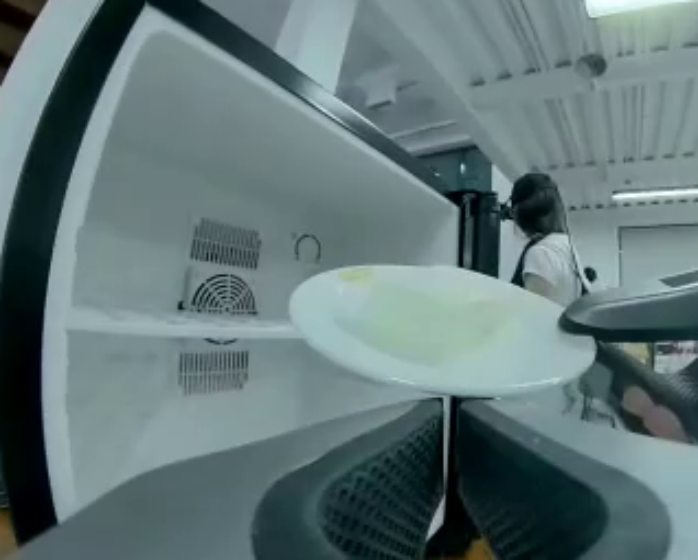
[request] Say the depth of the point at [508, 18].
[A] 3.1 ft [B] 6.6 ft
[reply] B
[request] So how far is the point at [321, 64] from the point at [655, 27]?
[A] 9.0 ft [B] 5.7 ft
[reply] A
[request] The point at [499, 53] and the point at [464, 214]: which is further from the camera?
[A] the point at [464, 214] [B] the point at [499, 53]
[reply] B
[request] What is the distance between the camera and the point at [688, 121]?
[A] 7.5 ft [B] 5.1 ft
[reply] A
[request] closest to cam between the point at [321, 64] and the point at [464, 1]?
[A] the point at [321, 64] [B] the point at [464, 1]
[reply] A
